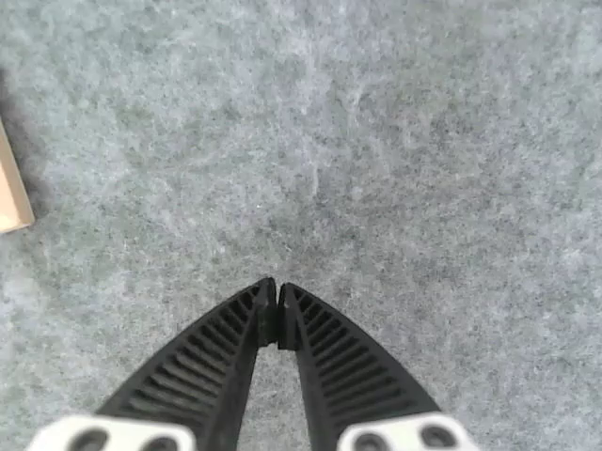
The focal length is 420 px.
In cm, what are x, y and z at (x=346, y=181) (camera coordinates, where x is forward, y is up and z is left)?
(15.2, 1.6, -1.3)

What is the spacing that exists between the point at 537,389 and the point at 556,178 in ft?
0.266

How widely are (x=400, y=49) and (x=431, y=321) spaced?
0.328 feet

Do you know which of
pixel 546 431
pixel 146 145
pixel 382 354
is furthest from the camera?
pixel 546 431

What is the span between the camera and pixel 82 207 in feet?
0.471

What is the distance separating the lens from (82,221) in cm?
14.4

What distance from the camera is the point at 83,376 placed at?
146mm

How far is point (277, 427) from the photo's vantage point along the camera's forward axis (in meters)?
0.153

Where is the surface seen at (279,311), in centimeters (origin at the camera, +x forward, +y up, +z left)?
(12.8, -2.6, 0.9)

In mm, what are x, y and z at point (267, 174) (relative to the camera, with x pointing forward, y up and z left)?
(149, 18, 15)

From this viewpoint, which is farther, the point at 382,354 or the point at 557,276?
the point at 557,276

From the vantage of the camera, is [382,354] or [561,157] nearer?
[382,354]

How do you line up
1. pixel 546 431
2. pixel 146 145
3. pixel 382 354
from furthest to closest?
pixel 546 431
pixel 146 145
pixel 382 354

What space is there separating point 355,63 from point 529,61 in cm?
6.5

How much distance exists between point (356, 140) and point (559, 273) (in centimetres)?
9.4

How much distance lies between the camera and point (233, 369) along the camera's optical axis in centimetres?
9.4

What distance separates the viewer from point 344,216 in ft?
0.502

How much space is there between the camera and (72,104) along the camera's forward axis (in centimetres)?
14.2

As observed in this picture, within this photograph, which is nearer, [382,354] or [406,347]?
[382,354]

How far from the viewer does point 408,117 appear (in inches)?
6.05

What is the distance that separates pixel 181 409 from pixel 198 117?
0.098m

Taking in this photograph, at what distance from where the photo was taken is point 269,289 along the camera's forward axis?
0.422ft

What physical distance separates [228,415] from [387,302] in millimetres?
83
